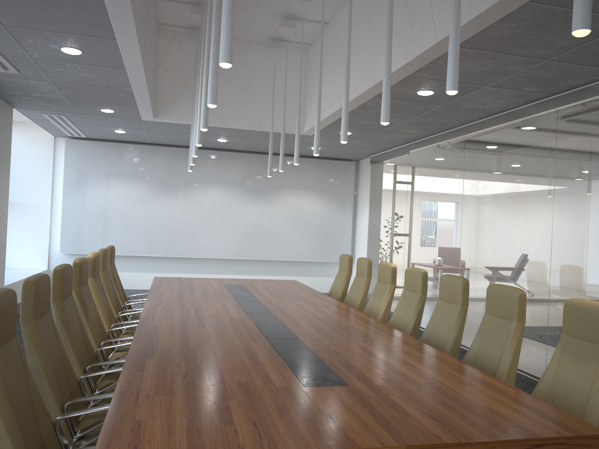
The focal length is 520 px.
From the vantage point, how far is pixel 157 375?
302cm

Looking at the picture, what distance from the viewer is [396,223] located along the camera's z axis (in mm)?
10435

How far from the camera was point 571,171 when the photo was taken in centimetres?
590

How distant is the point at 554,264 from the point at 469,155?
8.08 ft

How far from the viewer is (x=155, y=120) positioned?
29.1 feet

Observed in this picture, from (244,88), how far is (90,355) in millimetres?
5922

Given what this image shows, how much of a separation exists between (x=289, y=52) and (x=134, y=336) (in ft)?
21.9

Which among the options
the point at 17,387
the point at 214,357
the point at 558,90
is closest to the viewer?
the point at 17,387

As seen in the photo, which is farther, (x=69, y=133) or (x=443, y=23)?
(x=69, y=133)

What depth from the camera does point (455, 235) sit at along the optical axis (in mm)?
8234

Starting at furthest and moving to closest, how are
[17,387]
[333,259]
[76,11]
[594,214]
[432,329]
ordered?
[333,259] → [594,214] → [432,329] → [76,11] → [17,387]

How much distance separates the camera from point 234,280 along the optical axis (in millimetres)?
8247

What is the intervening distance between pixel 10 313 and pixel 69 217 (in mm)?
9284

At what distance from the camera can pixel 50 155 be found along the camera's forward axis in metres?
11.3

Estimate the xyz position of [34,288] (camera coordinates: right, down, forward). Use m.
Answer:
(-1.62, 0.39, 3.17)

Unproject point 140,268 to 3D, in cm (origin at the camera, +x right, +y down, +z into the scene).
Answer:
(-360, 99, 1176)

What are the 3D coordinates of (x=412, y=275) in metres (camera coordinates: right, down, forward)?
(1.24, 0.56, 5.72)

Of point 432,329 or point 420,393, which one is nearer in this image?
point 420,393

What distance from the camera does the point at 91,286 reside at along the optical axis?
18.0ft

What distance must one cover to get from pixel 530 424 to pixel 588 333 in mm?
1178

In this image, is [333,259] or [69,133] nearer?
[69,133]

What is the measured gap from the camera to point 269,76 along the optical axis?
919 cm

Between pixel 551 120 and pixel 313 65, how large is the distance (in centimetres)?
411
